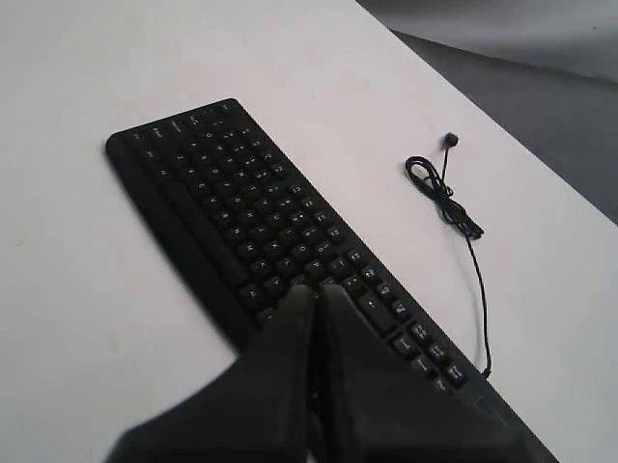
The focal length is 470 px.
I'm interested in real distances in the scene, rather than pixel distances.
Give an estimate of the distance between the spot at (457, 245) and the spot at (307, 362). 16.7 in
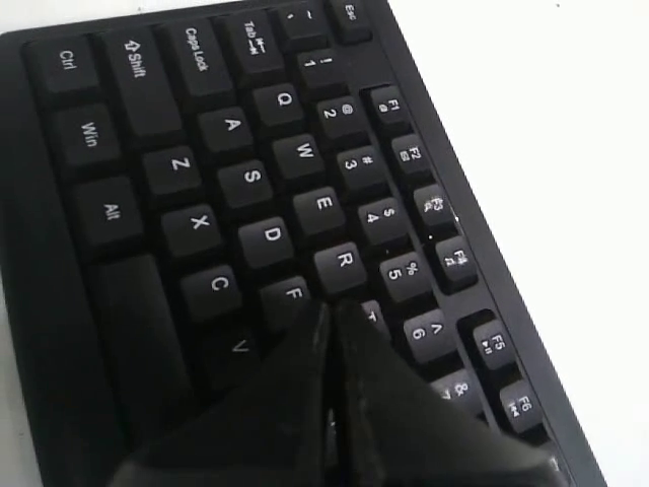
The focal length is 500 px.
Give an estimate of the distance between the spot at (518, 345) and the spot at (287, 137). 3.9 in
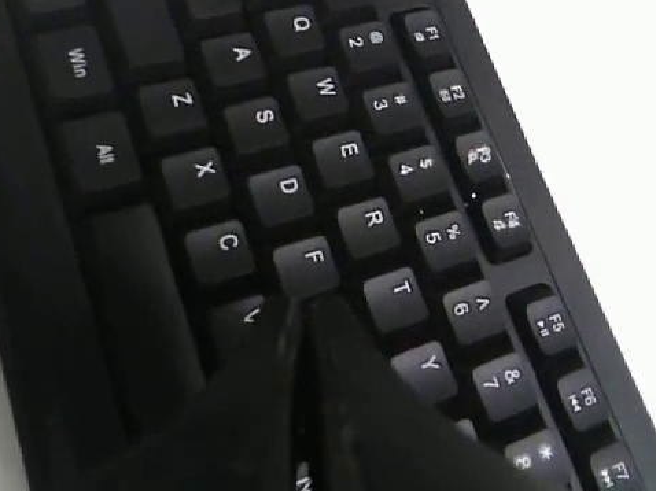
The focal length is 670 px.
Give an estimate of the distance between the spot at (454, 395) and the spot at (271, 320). 3.2 in
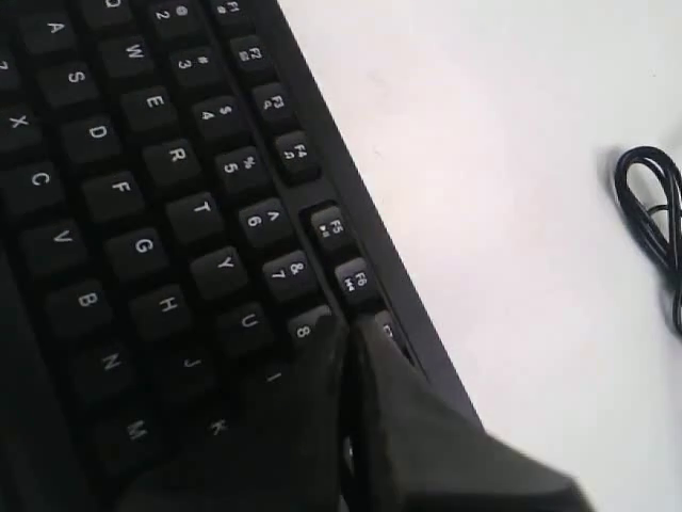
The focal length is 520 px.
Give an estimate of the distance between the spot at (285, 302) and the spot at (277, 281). 0.3 in
